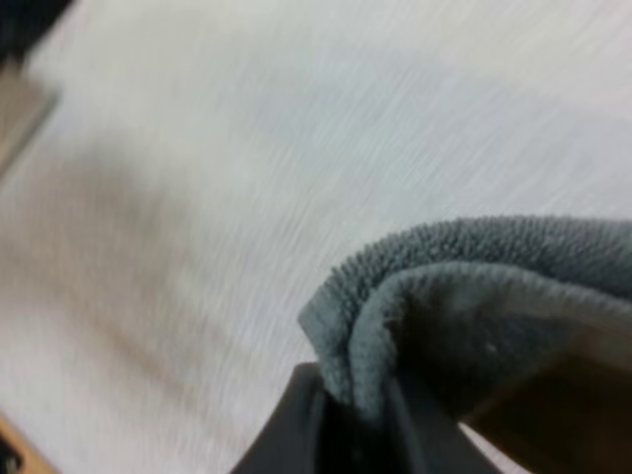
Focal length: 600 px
Does the spot at <151, 215> sit beyond the 600 mm mark from the camera?
No
Who's farther from the camera here, the spot at <36, 375> or the spot at <233, 453>?
spot at <36, 375>
How far away does the spot at <202, 450> sit from the point where this was shot in mm? A rough figure will do. Just the number.
405
Check if the spot at <253, 430> is closer to camera than the spot at <20, 396>.
Yes
what is distance of the spot at <484, 204> to the camera
Answer in mm. A rough figure will do. Just the number.
371
